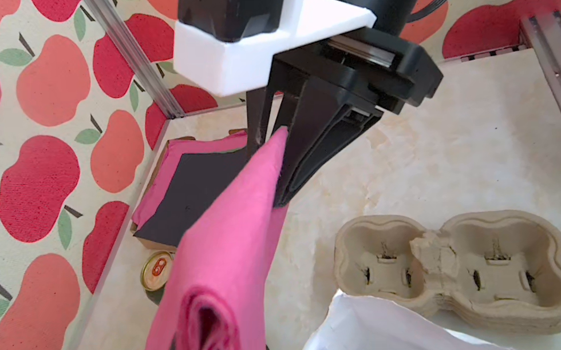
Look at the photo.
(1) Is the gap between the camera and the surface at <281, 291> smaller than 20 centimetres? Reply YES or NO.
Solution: NO
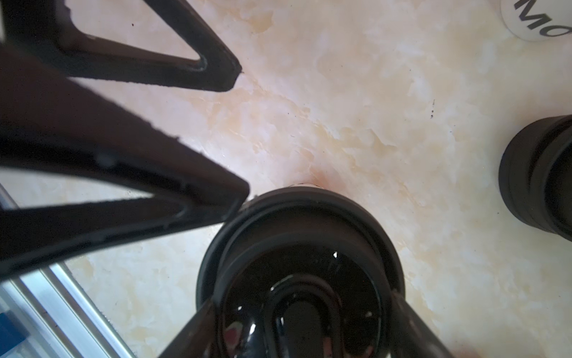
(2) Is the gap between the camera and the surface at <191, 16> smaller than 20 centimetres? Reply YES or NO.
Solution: YES
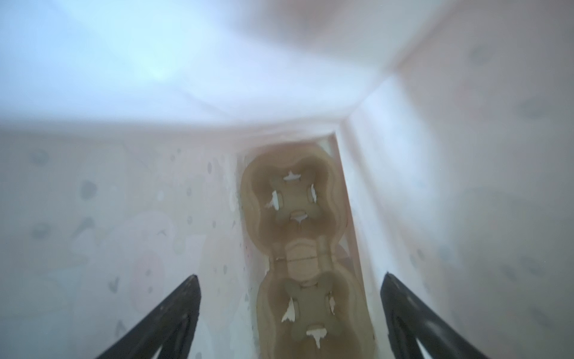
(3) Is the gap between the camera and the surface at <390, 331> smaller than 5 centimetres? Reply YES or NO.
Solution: NO
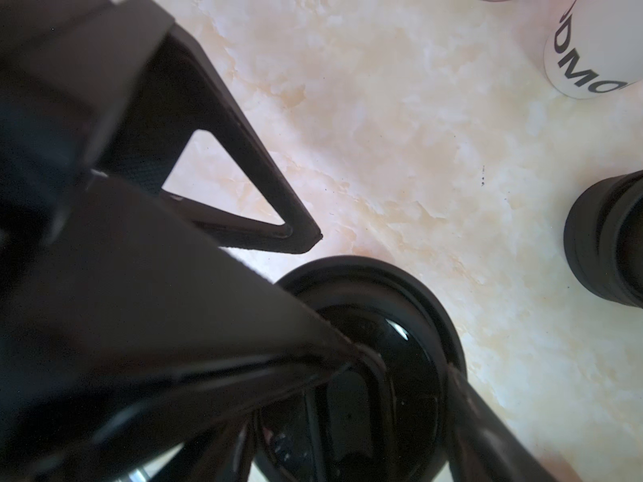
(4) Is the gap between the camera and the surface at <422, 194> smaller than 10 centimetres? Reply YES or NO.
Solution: NO
